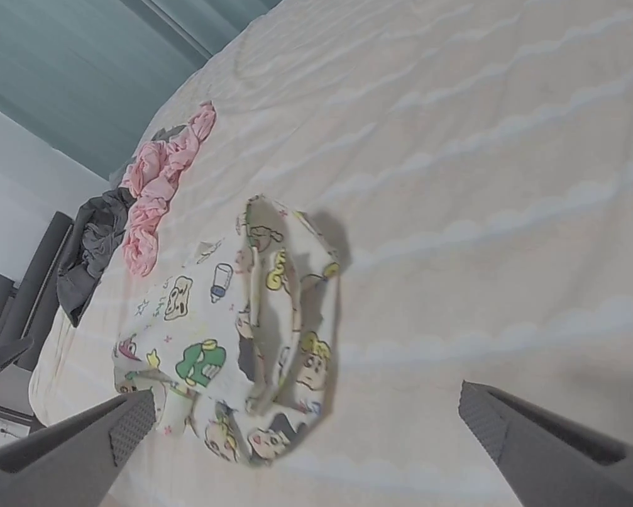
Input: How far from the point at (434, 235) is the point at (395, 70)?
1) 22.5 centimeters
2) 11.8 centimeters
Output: 1
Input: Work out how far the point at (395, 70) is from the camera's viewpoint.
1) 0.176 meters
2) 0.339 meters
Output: 2
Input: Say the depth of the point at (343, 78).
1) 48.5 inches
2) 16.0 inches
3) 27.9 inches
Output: 2
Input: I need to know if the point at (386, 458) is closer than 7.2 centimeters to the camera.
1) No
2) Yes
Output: 1
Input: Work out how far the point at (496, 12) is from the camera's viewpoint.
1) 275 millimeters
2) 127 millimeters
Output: 1
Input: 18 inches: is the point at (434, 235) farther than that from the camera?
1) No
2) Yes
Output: 1
